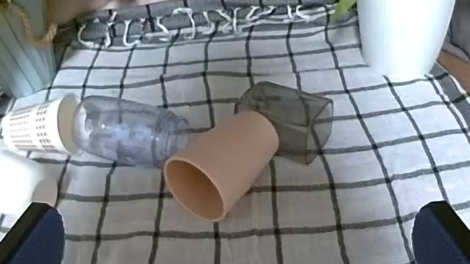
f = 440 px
- If a caption for this image read 'the tan cup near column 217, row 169 is on the left, the sunflower vase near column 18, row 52 is on the right', would the caption contain an error?
- yes
- Looking at a see-through print of this image from the printed side, is the sunflower vase to the left or right of the tan cup?
- left
- To bring the camera into contact with one of the tan cup or the sunflower vase, which needs less travel?
- the tan cup
